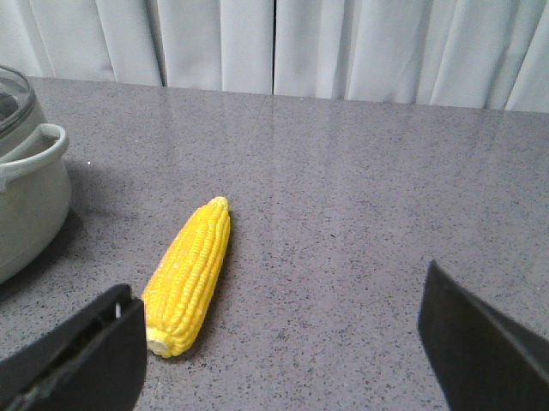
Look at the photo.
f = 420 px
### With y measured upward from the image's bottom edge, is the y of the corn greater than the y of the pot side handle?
No.

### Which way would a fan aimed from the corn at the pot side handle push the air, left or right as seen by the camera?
Left.

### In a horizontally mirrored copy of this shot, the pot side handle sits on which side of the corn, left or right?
Right.

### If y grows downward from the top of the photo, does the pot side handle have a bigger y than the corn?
No.

